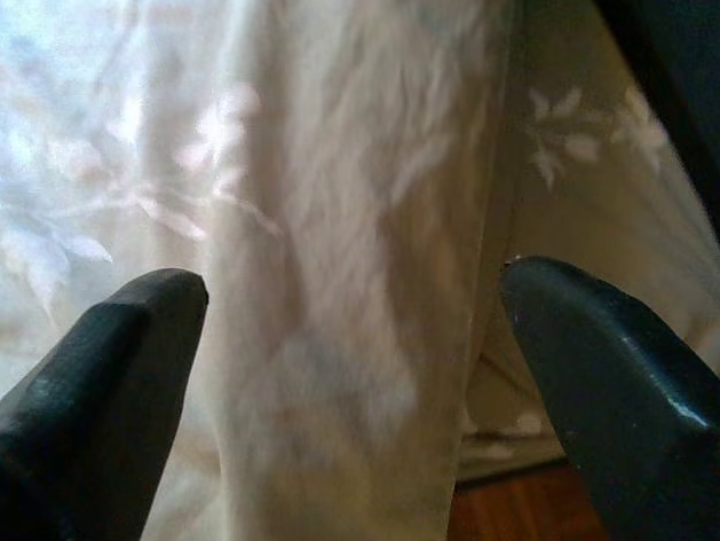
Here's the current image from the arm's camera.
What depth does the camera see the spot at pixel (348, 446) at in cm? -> 13.6 centimeters
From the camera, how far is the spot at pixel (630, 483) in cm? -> 6.6 centimeters
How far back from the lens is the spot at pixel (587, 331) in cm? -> 7.3 centimeters
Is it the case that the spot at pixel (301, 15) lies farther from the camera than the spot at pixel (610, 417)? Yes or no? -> yes
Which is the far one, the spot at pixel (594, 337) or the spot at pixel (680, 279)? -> the spot at pixel (680, 279)
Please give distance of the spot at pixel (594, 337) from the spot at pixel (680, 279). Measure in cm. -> 26.2 centimeters
